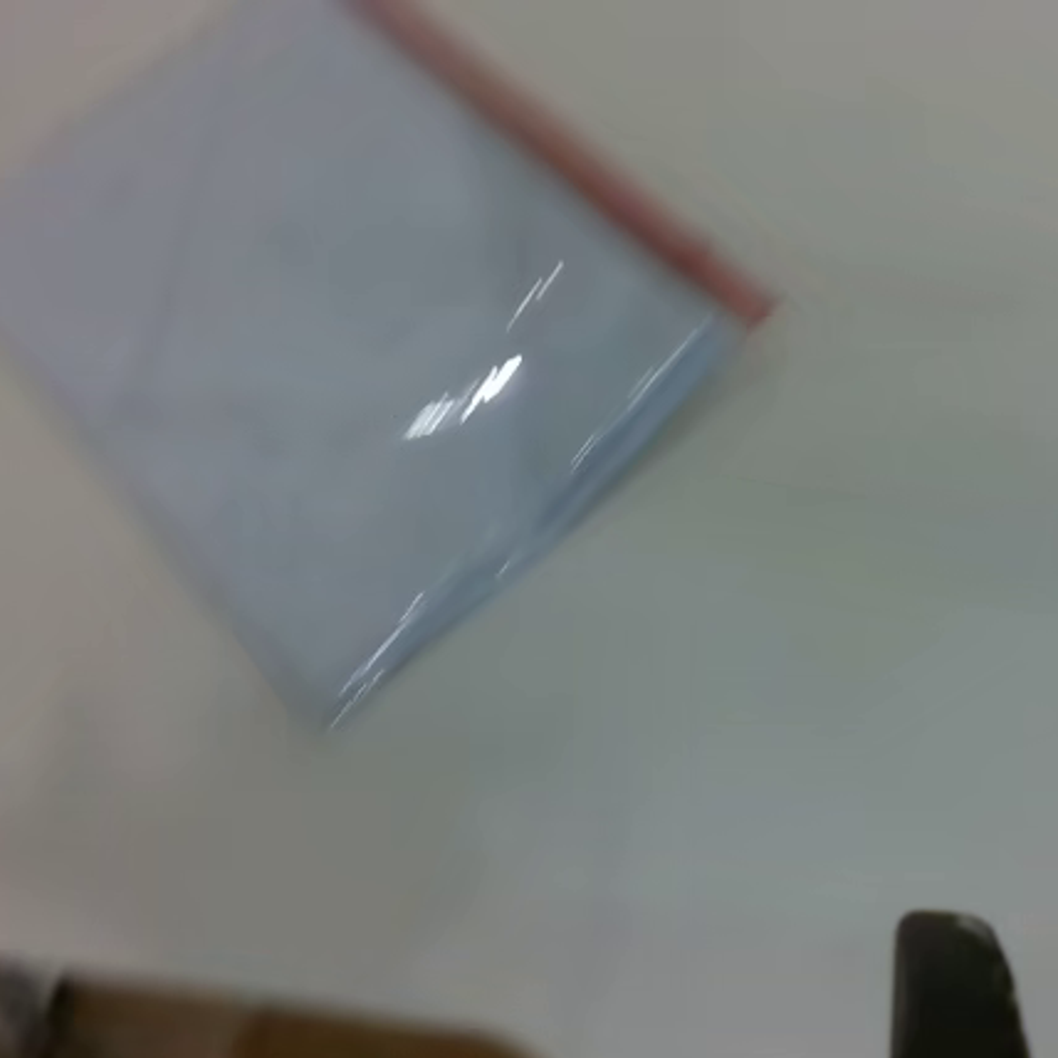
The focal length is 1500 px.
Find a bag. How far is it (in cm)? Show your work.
Pixel: (339, 349)
Edges: (118, 483), (560, 122)
Apparent span = sqrt((560 - 118)**2 + (483 - 122)**2) = 571 px
Real span ~ 23.3 cm
Distance = focal length * real span / apparent span = 1500 * 23.3 / 571 = 61.2 cm
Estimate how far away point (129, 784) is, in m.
0.555
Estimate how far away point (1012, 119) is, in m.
0.605
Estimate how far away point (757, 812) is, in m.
0.518
